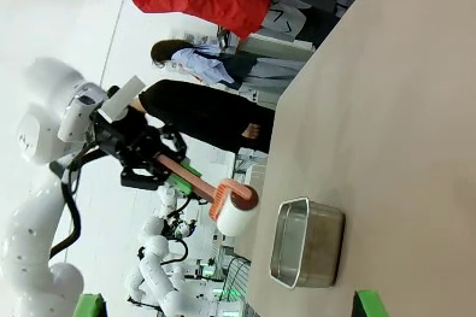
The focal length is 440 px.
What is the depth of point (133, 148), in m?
0.652
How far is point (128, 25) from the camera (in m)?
4.883
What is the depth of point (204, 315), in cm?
214.3
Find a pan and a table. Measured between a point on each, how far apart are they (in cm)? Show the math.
Pan: pixel (306, 242), depth ≈ 55.0 cm
Table: pixel (454, 131), depth ≈ 35.2 cm
Difference across the image ≈ 15.9 cm
Depth difference = 55.0 − 35.2 = 19.8 cm
Total distance = √(difference across the image² + depth difference²) = √(15.9² + 19.8²) = 25.4 cm
